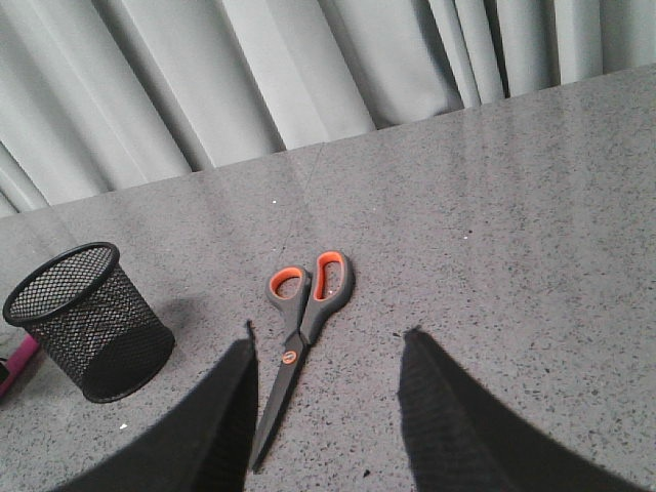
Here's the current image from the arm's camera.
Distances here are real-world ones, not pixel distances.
| line length the spot at pixel column 69, row 133 to the spot at pixel column 444, row 161 | 57 centimeters |
| line length the spot at pixel column 516, row 137 to the spot at pixel column 539, row 324 | 26 centimeters |
| line length the spot at pixel column 6, row 235 to the spot at pixel column 70, row 283 | 49 centimeters |
| distance camera to the spot at pixel column 444, row 161 | 53 centimeters |
| depth of the spot at pixel column 70, row 283 | 41 centimeters |
| nearest to cam (the spot at pixel column 69, row 133|the spot at pixel column 480, row 21) | the spot at pixel column 480, row 21 |
| the spot at pixel column 516, row 137 or the spot at pixel column 539, row 324 farther away | the spot at pixel column 516, row 137 |
